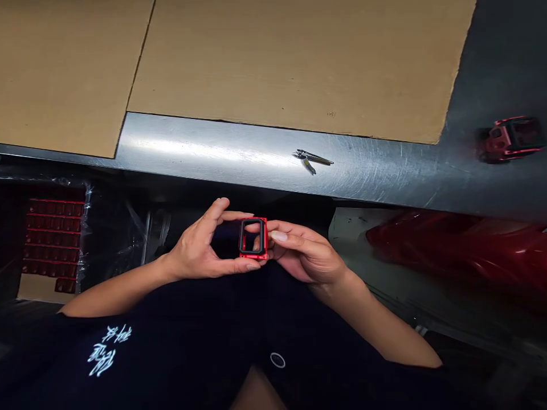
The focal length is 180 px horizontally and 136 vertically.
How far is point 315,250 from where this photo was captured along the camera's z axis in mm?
212

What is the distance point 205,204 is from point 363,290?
703 millimetres

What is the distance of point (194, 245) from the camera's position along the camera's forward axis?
0.620 ft

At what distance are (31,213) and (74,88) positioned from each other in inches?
22.89

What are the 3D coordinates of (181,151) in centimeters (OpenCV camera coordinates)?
(-14.2, -11.4, 25.5)

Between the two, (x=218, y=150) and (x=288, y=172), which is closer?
(x=218, y=150)

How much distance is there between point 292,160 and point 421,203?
0.210 meters

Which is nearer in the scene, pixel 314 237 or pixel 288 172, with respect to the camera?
pixel 314 237

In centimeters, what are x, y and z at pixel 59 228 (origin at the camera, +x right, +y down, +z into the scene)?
(-68.6, 10.9, 41.4)

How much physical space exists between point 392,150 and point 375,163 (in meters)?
0.036

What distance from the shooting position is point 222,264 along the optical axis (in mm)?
197

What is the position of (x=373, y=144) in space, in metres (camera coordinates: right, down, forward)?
(0.143, -0.123, 0.328)

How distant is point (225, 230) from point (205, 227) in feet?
0.188

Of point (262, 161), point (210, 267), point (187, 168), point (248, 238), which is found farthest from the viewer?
point (262, 161)

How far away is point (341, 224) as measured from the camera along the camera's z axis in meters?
1.227

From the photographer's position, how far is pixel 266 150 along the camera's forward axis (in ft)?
0.943

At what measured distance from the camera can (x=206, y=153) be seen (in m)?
0.265

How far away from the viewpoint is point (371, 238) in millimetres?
1240

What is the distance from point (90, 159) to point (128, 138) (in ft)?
0.267

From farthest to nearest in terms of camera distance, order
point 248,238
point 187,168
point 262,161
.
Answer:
1. point 262,161
2. point 187,168
3. point 248,238

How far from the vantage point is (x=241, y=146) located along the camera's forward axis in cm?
27.7

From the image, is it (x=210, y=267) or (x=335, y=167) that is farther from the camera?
(x=335, y=167)

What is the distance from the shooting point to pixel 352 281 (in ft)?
0.831
